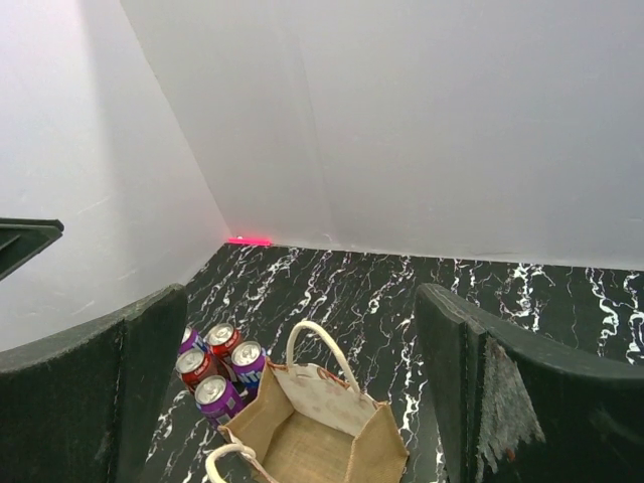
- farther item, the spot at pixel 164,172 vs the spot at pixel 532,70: spot at pixel 164,172
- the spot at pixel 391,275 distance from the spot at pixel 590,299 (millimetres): 394
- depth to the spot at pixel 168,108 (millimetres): 1041
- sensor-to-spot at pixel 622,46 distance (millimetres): 579
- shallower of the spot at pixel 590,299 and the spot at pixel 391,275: spot at pixel 590,299
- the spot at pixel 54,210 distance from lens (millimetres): 834
